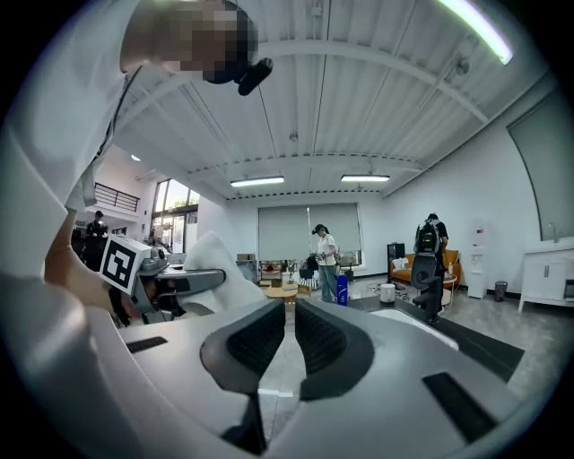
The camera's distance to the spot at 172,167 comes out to 2.35 meters.
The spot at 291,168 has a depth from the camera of 3.22 meters.
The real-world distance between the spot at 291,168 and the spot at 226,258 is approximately 3.37 meters.
